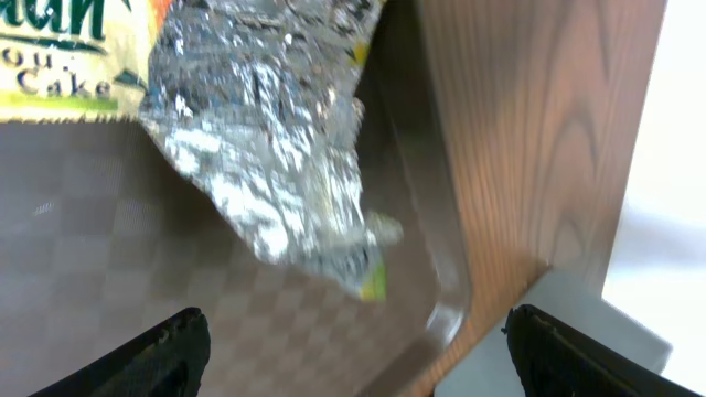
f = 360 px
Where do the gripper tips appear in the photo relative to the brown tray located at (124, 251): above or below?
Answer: The gripper tips appear below the brown tray located at (124, 251) in the photo.
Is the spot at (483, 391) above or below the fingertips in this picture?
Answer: In the picture, the spot at (483, 391) is below the fingertips.
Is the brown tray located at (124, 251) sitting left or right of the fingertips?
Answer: Going by the photo, left.
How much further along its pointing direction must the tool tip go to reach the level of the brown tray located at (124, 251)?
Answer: Approximately 0.021 m.
